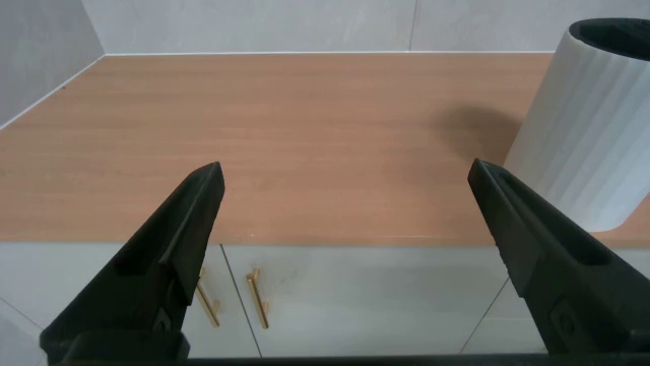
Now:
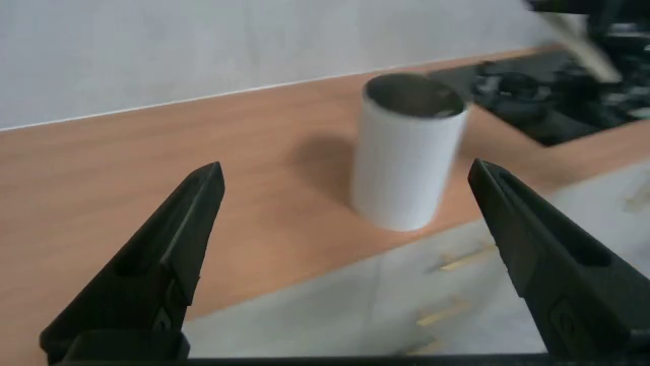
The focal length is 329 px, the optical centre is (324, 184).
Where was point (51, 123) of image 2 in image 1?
[221, 52]
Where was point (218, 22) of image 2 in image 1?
out of view
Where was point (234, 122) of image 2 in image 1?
[380, 77]
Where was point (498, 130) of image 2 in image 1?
out of view
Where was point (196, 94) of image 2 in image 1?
[349, 47]
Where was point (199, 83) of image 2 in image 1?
[355, 36]
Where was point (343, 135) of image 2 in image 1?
[504, 111]
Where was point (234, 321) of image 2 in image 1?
[330, 265]
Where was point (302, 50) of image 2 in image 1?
[474, 15]
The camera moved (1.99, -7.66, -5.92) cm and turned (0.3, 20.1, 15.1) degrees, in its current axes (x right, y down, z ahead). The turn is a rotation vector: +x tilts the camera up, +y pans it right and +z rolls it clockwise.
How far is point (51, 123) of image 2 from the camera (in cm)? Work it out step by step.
Same point in image 1: (221, 52)
Lens distortion: small
Without the rotation = (221, 52) rotated by (-0.3, -20.1, -15.1) degrees = (32, 80)
Disparity in y = 80 - 123 = -43 px
Pixels from centre = 80 - 184 = -104 px
Depth = (focal length × move down - pixels from centre × move ahead) / disparity = (329 × (-7.66) - (-104) × (-5.92)) / (-43) = (-2520.14 - 615.68) / (-43) = -3135.82 / (-43) = 72.9 cm
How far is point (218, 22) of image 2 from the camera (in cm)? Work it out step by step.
Same point in image 1: out of view, so can't triangulate
Depth by eye ≈ 76.9 cm
